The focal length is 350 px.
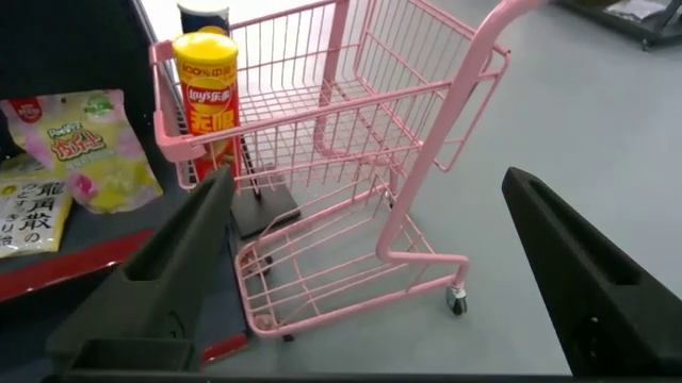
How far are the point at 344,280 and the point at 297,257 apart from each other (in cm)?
17.7

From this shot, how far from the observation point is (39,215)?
60.2cm

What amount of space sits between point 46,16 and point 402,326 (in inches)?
41.82

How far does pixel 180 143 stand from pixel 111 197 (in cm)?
28.7

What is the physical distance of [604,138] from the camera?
1605mm

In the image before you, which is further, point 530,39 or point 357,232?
point 530,39

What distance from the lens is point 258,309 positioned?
3.018ft

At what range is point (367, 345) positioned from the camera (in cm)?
99.6

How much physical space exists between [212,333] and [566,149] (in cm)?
158.5

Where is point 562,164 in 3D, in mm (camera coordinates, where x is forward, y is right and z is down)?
(1493, 958, -133)

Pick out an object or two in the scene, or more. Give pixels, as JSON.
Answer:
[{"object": "pink cart", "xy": [453, 134]}]

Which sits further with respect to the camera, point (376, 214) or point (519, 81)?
point (519, 81)

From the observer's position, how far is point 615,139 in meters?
1.60

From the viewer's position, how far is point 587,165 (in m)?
1.49

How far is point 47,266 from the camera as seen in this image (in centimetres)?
57.6

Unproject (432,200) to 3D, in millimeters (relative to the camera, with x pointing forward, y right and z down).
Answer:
(1343, 361, 21)

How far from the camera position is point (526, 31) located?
232.3 cm
